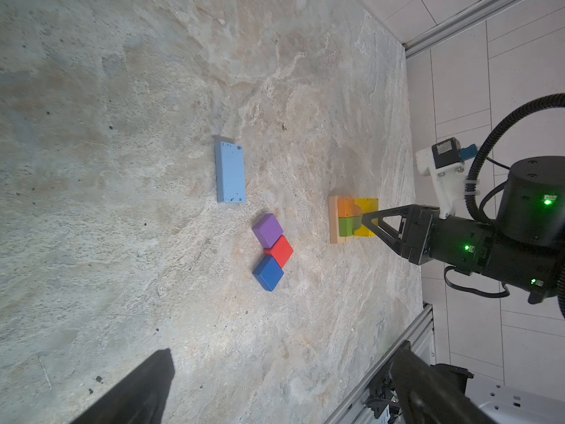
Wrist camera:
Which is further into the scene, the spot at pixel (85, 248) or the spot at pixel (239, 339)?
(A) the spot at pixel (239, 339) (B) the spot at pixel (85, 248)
A
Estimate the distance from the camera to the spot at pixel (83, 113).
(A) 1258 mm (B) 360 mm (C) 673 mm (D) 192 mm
D
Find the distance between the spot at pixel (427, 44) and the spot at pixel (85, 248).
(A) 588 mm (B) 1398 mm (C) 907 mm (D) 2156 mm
C
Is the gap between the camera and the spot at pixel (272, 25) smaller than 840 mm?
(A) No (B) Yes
B
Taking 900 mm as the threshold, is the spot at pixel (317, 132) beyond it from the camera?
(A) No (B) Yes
A
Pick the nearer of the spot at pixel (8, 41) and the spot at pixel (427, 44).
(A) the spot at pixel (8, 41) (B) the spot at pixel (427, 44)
A
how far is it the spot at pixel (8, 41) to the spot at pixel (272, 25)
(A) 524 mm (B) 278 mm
B
